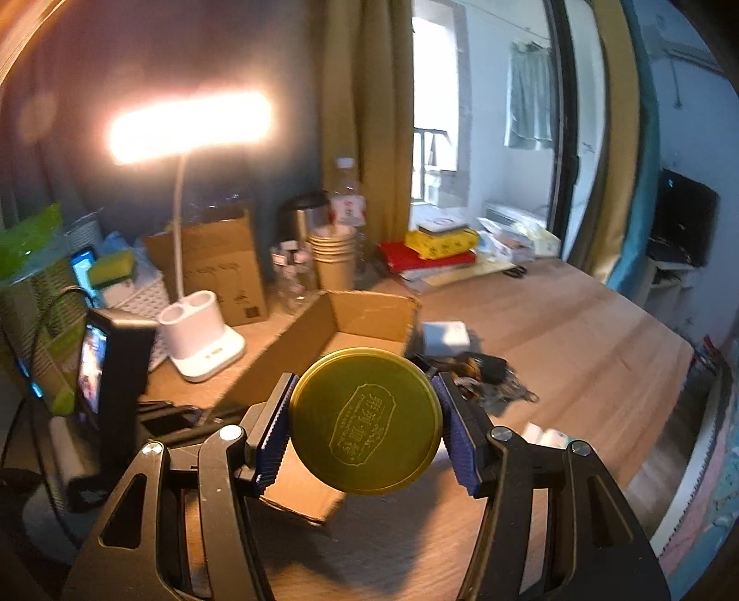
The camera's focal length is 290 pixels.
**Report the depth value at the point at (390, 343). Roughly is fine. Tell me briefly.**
That's 367 millimetres.

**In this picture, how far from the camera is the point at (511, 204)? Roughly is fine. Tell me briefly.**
I'd say 2338 millimetres.

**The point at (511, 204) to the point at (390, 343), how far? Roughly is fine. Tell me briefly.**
I'd say 2588 millimetres.

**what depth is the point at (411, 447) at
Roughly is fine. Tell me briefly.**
Around 89 millimetres.

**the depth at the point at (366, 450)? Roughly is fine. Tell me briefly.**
89 millimetres, roughly.

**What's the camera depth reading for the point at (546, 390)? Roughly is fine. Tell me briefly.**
279 millimetres or so.

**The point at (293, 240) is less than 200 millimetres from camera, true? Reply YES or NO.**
NO

